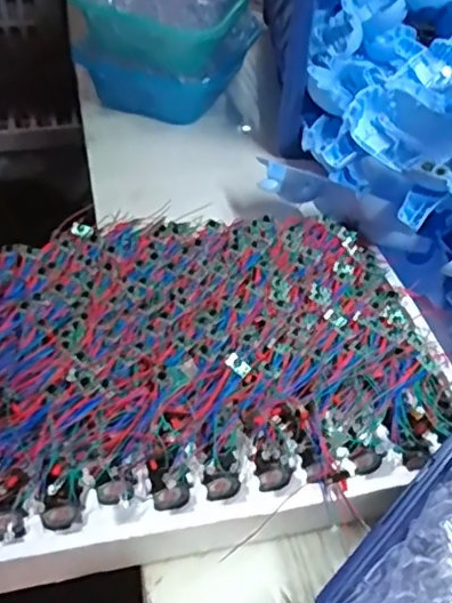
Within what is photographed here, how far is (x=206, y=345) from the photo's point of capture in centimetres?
46.4

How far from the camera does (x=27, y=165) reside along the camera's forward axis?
1.075 metres

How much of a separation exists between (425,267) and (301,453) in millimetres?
244

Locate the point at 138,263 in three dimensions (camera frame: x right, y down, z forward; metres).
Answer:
(-0.069, -0.030, 0.516)

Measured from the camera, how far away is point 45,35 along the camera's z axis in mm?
1178

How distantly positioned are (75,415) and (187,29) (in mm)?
459

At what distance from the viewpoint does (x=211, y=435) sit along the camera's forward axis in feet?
1.373

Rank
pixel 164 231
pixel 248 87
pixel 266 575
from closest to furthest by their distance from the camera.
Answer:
pixel 266 575 < pixel 164 231 < pixel 248 87

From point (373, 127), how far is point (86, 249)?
26.3 cm

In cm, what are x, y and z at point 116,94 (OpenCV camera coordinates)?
(-13.4, -25.5, 82.1)

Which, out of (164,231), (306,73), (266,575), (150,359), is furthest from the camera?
(306,73)

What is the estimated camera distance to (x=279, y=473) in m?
0.417

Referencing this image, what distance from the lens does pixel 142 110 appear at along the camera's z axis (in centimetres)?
82.0

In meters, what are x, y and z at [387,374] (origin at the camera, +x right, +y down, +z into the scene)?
(0.117, 0.052, 0.462)

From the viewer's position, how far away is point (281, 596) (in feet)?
1.265

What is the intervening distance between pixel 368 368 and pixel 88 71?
0.543m

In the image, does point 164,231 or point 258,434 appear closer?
point 258,434

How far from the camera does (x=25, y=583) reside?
37.1 centimetres

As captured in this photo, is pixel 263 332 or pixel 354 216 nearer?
pixel 263 332

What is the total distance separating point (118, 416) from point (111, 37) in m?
0.511

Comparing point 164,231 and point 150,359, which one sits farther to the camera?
point 164,231

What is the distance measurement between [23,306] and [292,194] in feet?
0.909

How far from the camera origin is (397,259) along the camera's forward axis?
58.6 centimetres
